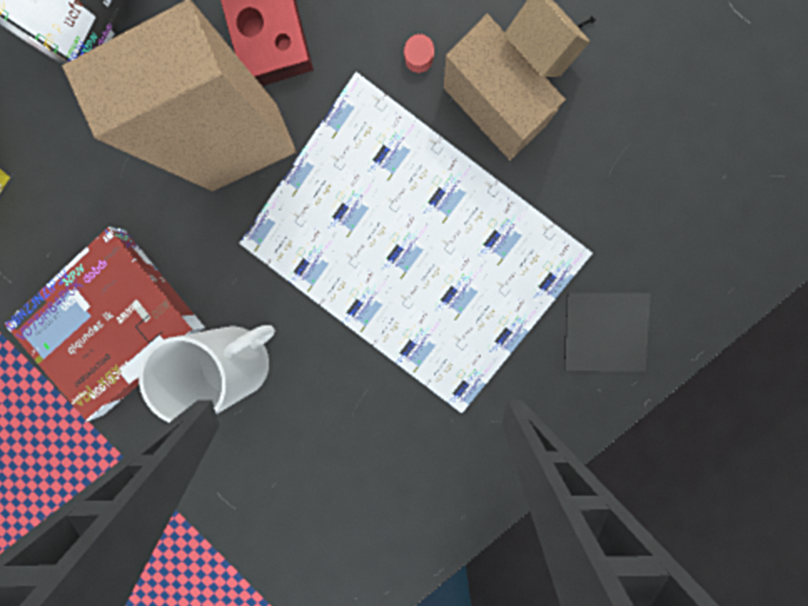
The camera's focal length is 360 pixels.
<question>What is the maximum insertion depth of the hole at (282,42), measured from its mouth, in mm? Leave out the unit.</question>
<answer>8</answer>
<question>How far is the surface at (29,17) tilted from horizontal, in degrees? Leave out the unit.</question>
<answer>31</answer>
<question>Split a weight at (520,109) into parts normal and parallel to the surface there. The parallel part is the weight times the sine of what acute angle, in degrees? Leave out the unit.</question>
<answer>0</answer>
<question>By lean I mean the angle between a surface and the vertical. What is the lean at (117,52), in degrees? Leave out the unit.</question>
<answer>90</answer>
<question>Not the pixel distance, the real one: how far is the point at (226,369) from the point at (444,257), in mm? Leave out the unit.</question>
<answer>231</answer>
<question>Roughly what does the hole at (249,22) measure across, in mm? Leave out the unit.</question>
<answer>27</answer>
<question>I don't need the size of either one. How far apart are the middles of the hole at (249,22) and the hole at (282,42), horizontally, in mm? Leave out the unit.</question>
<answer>37</answer>
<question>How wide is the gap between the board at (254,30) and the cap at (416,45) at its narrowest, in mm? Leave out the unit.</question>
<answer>92</answer>
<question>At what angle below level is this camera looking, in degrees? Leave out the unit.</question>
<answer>86</answer>
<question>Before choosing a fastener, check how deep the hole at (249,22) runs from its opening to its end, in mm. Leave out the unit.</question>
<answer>13</answer>
